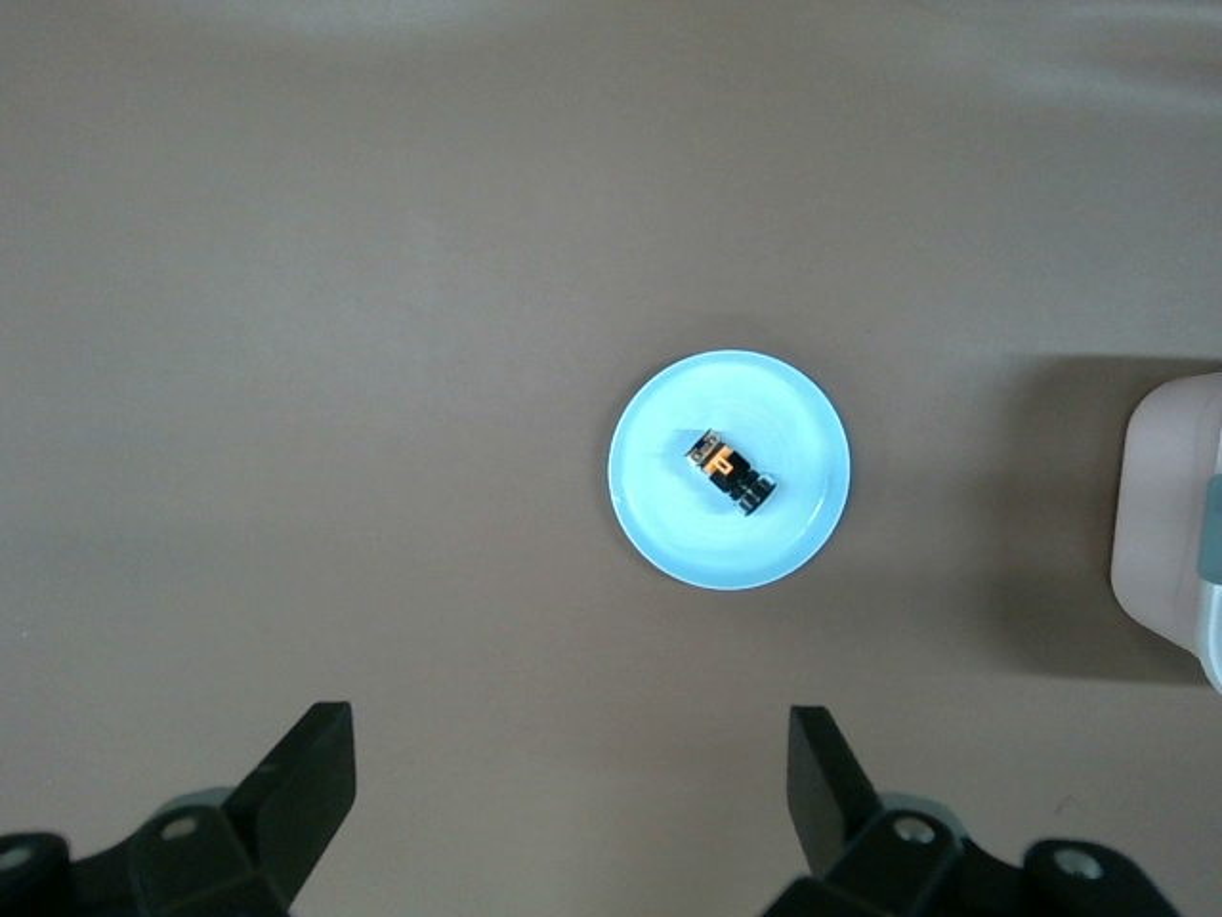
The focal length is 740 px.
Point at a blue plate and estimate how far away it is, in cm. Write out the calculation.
Pixel: (766, 409)
Opposite edges: (610, 470), (848, 470)
Apparent span = 848 - 610 = 238 px
Actual span ≈ 18.5 cm
Distance from the camera = focal length · actual span / apparent span = 740 · 18.5 / 238 = 57.5 cm
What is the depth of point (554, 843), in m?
0.623
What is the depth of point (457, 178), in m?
0.577
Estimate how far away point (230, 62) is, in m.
0.575
